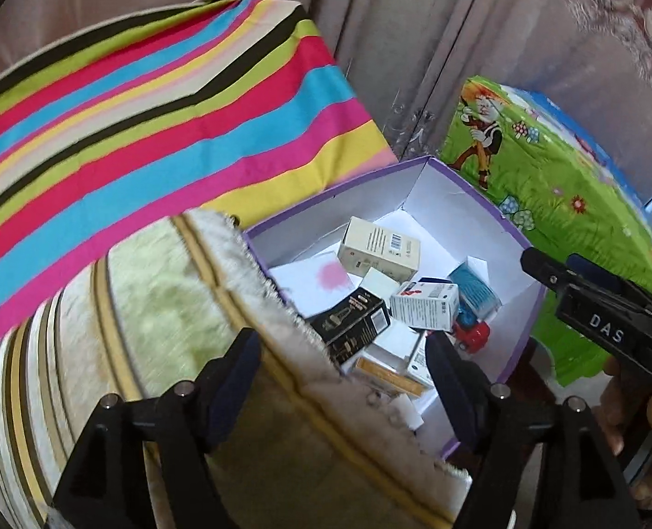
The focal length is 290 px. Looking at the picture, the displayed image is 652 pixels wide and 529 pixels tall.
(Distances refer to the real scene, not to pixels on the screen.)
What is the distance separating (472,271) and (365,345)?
18.3 centimetres

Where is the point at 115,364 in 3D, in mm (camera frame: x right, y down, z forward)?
(-97, 46, 98)

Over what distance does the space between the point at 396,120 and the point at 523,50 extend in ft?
1.918

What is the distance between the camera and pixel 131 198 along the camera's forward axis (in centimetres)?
23.5

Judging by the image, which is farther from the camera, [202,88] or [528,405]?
[202,88]

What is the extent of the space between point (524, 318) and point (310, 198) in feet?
0.912

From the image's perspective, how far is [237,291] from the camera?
154 millimetres

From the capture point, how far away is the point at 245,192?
0.262m

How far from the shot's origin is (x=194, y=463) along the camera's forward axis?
4.7 centimetres

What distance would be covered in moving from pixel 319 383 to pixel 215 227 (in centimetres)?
12.9

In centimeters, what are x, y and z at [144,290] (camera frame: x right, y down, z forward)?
(-9.6, 1.4, 12.8)

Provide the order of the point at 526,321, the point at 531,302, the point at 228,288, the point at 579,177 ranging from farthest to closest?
the point at 579,177 → the point at 531,302 → the point at 526,321 → the point at 228,288

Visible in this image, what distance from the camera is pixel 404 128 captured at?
3.283ft

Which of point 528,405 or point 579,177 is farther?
point 579,177

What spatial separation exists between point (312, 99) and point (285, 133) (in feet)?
0.195

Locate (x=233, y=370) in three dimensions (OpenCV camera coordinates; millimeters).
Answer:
(-31, 35, 87)

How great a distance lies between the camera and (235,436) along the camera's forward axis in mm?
93

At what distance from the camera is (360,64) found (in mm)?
701

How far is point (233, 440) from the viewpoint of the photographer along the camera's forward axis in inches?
3.58

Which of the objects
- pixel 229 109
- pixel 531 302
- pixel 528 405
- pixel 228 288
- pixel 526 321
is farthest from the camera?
pixel 229 109

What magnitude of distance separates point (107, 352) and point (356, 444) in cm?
12.2

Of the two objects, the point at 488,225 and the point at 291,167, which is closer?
the point at 291,167

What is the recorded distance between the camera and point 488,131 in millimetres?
499
